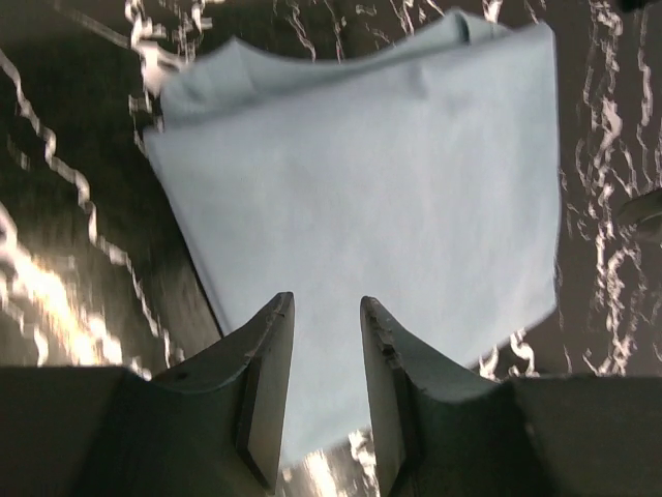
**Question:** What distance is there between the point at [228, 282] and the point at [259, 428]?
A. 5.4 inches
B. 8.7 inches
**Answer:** A

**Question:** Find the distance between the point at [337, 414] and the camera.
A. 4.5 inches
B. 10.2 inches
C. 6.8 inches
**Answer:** B

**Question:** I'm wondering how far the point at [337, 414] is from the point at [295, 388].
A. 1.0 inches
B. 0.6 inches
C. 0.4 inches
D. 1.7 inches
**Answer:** D

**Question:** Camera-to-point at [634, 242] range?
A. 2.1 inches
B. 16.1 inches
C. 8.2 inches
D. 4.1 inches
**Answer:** B

